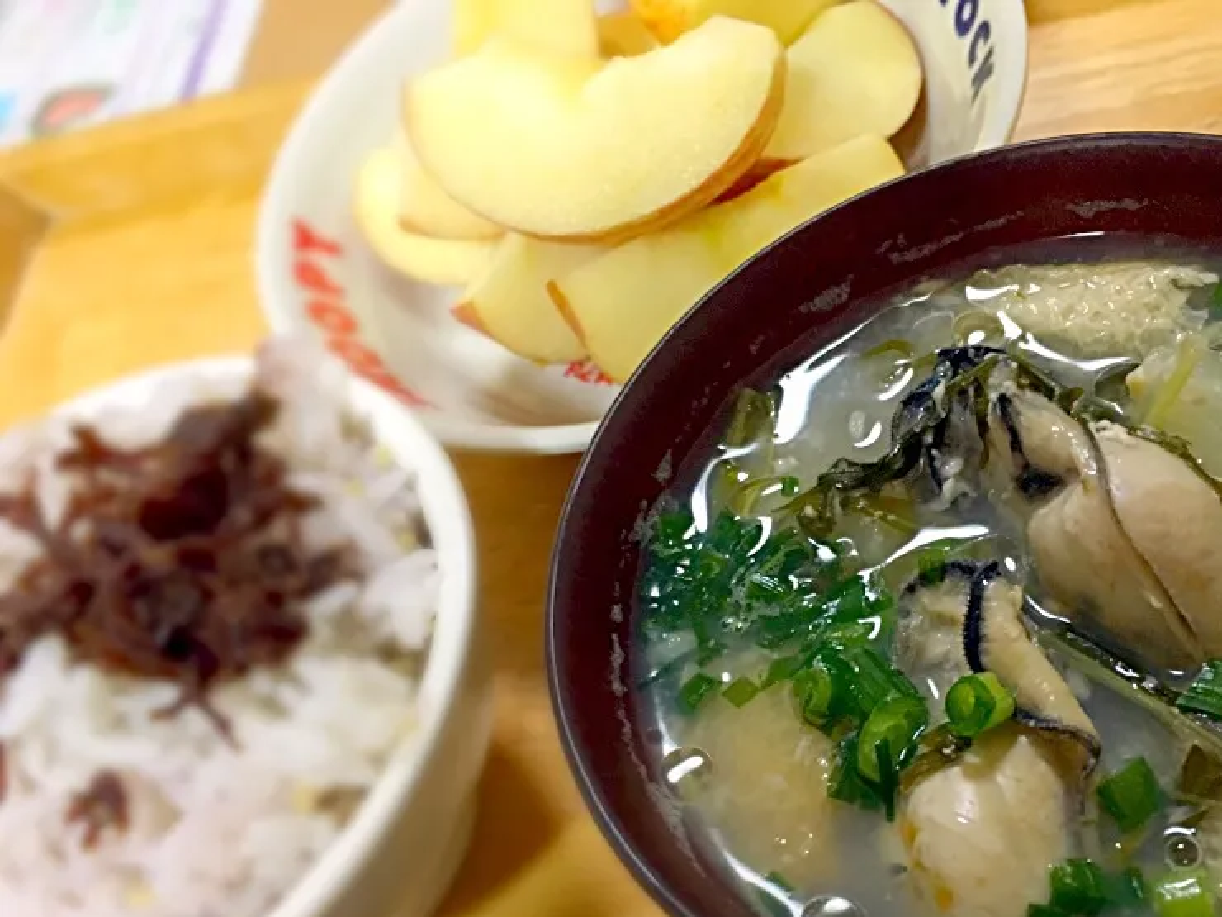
Q: Report the depth value at the sliced apple @ (598, 129). In centimeters, please. Round it.
A: 27
